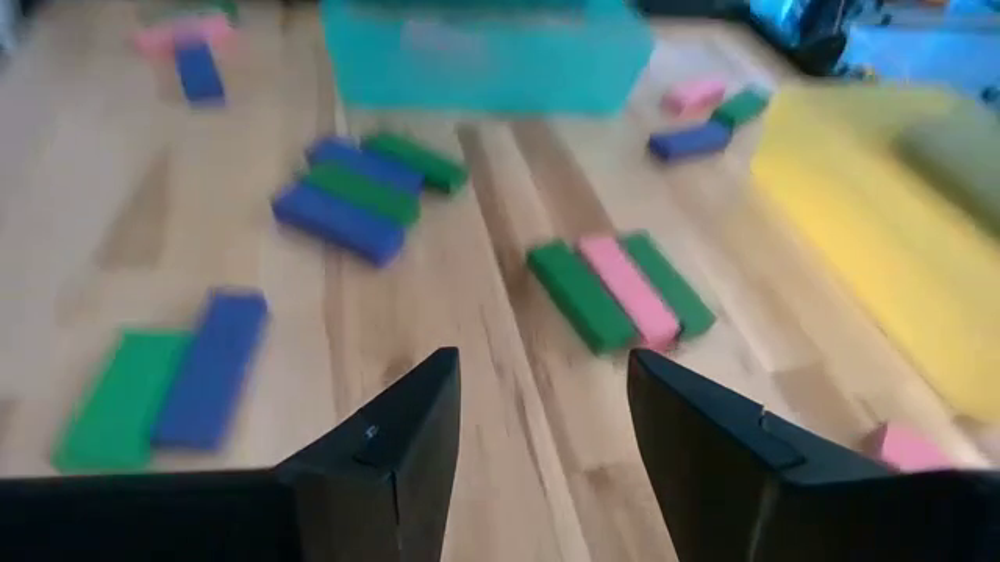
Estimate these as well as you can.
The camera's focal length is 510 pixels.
1. If the green block at column 596, row 314 had been mistakenly moved to exactly where the blue block at column 199, row 405 is, which way would it need to go back in the image, left or right?
Right
2. Someone meant to say 'the right one' of the blue block at column 199, row 405 and the green block at column 596, row 314, as the camera sees them, but said 'the left one' by mistake. Which did they intend, the blue block at column 199, row 405 or the green block at column 596, row 314?
The green block
